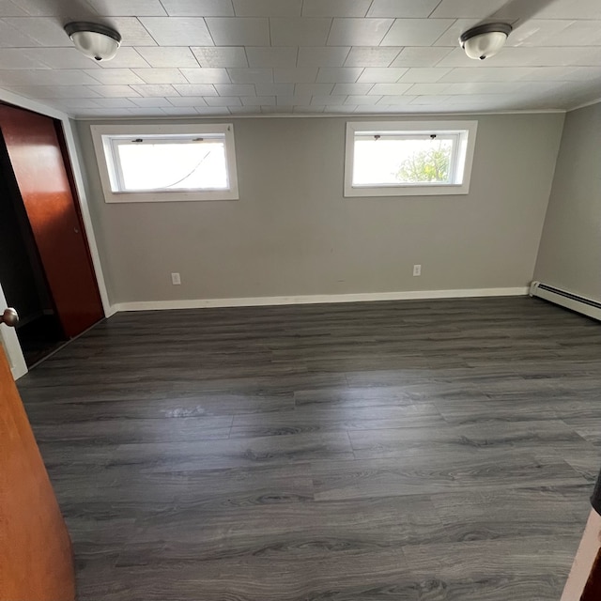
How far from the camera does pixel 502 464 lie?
1445 mm

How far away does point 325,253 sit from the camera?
11.8 feet

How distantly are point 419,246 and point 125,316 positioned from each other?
11.7 ft

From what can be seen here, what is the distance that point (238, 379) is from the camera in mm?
2172

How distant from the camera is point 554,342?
2605 mm

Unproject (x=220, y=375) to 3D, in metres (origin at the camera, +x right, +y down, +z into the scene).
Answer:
(-0.60, 0.56, 2.24)

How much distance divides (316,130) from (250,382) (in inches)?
105

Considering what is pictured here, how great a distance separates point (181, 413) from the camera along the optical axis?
184 centimetres

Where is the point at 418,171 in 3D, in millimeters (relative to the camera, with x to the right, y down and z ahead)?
(1364, -1495, 3469)

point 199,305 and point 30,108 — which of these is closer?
point 30,108

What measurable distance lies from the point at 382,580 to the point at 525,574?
0.49 metres

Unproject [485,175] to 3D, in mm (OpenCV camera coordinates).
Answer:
(2089, -1419, 3393)

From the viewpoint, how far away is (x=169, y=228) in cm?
341

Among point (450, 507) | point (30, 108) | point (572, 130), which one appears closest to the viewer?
point (450, 507)

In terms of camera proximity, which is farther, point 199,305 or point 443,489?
point 199,305

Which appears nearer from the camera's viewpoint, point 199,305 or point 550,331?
point 550,331

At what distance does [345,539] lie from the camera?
3.73 feet

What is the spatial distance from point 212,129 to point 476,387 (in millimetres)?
3358

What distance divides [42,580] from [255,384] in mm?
1384

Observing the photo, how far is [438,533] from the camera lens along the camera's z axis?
1.15 metres

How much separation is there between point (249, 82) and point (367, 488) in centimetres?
272

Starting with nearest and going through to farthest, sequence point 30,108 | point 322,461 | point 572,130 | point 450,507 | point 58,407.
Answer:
point 450,507
point 322,461
point 58,407
point 30,108
point 572,130

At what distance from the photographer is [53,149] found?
9.28 ft
